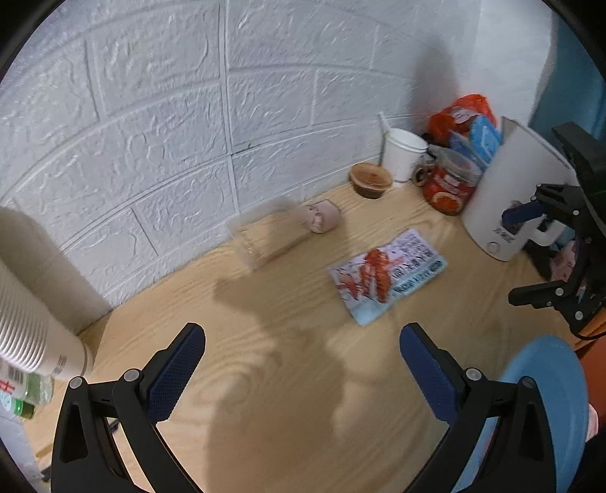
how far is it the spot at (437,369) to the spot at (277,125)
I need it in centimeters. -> 22.4 centimeters or so.
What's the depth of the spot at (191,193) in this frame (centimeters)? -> It's about 18.5 centimeters away.
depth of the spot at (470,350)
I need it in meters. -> It's roughly 0.189 meters from the lens.
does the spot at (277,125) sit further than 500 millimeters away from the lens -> no
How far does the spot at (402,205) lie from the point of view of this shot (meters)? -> Maybe 0.321 meters.
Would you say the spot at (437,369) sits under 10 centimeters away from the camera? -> yes
